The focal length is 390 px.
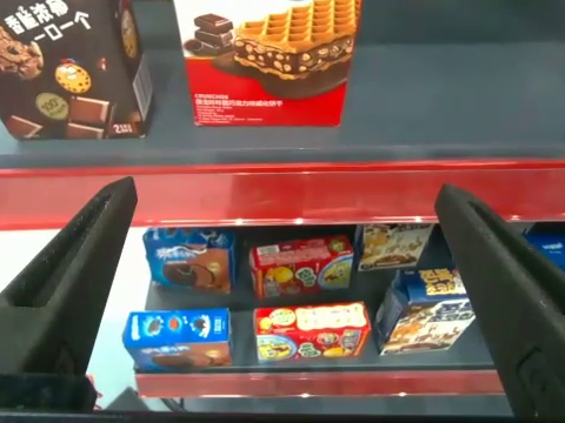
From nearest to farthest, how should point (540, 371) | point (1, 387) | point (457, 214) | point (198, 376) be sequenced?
point (1, 387) < point (540, 371) < point (457, 214) < point (198, 376)

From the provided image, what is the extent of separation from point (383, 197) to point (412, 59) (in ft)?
0.44

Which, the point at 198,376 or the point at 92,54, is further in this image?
the point at 198,376

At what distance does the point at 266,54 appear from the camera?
0.673 ft

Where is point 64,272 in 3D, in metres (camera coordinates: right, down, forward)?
(-0.051, 0.014, 0.085)

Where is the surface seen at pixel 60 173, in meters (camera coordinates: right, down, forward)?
(-0.133, -0.023, 0.221)

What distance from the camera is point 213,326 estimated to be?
1.582ft

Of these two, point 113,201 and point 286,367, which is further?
point 286,367

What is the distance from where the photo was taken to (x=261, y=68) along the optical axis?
0.21m

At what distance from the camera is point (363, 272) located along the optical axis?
62.3 centimetres

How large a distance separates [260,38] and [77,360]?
0.17 metres

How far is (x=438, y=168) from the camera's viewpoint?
0.24 metres

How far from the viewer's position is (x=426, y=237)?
588mm

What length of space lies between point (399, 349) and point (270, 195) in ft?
1.25

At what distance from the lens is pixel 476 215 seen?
0.365 feet

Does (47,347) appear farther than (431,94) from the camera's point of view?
No

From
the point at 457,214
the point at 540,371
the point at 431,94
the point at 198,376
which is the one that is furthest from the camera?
the point at 198,376

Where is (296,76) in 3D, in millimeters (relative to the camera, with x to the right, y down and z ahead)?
(7, -75, 217)

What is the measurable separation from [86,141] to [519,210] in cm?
27.7

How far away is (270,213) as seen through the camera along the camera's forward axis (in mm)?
239

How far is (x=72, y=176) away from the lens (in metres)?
0.22

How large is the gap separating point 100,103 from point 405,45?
9.38 inches
